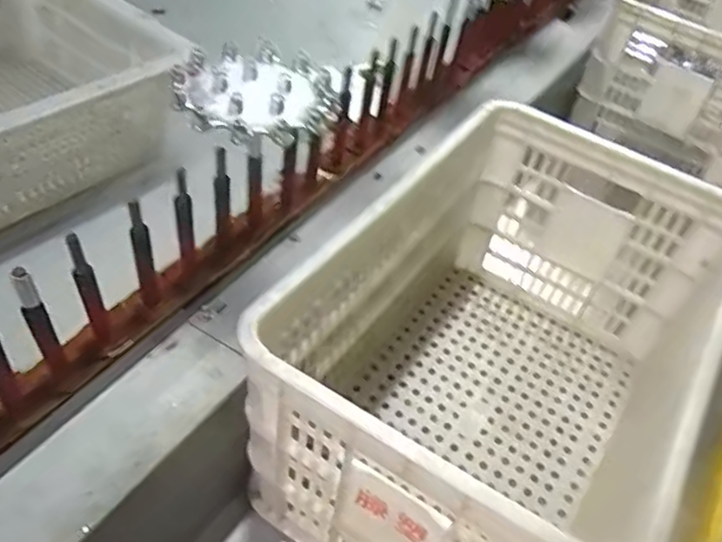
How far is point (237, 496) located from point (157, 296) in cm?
24.5

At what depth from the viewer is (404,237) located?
2.457 ft

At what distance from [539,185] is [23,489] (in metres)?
0.674

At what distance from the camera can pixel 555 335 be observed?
35.85 inches

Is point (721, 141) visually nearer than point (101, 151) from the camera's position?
No

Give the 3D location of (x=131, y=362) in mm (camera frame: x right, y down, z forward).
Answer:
(-209, 85, 587)

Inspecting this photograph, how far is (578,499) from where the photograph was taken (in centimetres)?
73.6

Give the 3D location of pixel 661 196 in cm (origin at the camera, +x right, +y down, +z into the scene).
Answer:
(36.1, -8.8, 77.5)

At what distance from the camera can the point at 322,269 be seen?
0.586 metres

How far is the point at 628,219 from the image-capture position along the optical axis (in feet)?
2.684

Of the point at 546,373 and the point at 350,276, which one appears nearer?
the point at 350,276

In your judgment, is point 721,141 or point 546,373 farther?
point 721,141

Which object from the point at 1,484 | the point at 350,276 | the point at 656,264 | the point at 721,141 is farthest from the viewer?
the point at 721,141

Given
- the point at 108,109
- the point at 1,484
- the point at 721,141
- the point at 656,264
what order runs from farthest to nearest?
1. the point at 721,141
2. the point at 656,264
3. the point at 108,109
4. the point at 1,484

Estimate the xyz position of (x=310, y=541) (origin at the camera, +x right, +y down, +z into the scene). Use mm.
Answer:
(-54, 290, 668)

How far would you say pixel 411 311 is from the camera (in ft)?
2.939

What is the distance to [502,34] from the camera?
3.440 feet

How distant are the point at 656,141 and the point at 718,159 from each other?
0.396 feet

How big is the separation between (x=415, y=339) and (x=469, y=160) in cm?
25.3

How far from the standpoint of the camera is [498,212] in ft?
3.031

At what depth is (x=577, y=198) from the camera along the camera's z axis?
84.9cm

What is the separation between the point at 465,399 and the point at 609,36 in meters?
0.765

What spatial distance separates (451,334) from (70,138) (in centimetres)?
53.6
